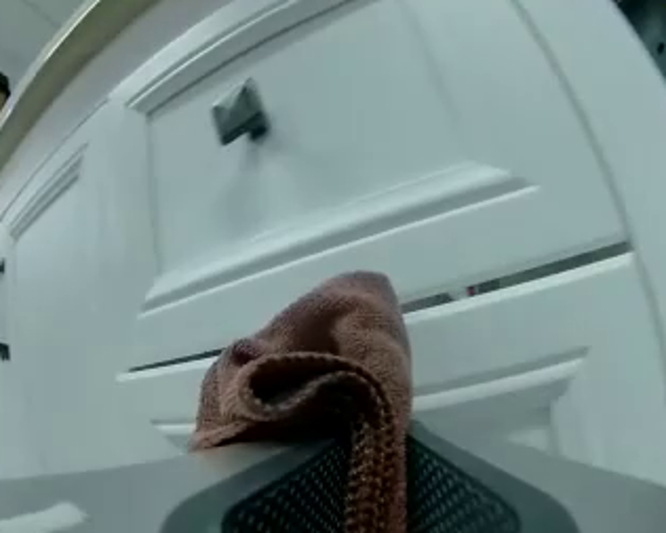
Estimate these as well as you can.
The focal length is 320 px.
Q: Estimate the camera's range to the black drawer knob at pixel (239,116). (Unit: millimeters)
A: 152
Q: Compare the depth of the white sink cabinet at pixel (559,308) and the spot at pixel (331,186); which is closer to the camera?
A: white sink cabinet at pixel (559,308)
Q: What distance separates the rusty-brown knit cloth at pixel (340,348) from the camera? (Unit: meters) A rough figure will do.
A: 0.10
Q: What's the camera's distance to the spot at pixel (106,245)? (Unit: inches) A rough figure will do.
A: 8
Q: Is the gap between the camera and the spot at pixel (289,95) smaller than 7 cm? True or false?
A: false
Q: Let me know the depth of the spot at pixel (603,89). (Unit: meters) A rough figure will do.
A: 0.10
